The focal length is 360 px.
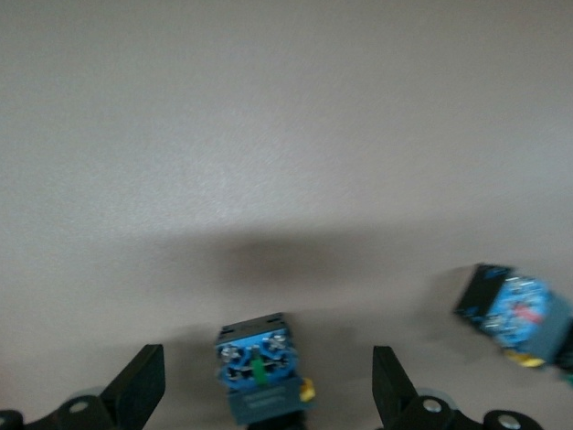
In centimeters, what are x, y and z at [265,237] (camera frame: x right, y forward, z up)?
(-1.1, 18.5, -1.2)

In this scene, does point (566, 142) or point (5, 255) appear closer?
point (5, 255)

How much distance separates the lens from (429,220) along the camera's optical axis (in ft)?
0.633

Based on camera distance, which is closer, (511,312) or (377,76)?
(511,312)

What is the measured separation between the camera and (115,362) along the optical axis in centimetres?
17.7

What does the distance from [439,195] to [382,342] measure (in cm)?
8.6

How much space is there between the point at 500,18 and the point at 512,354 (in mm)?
184

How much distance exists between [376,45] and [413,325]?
0.505ft

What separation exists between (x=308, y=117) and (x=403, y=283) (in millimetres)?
103

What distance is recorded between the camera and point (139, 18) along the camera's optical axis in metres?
0.181

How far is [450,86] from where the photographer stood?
0.196 metres

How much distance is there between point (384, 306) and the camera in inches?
7.47

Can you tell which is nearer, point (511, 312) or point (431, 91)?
point (511, 312)

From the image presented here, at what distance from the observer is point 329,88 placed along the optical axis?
18.9cm

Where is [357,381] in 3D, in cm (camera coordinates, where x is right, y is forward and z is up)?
(3.8, 18.8, -8.9)

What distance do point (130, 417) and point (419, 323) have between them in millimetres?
145

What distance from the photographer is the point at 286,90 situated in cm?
18.7

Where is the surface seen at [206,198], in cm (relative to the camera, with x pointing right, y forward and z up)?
(-4.1, 18.3, 0.9)

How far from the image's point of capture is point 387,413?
4.91 inches

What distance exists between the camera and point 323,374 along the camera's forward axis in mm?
186

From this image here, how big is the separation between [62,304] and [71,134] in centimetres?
8.4
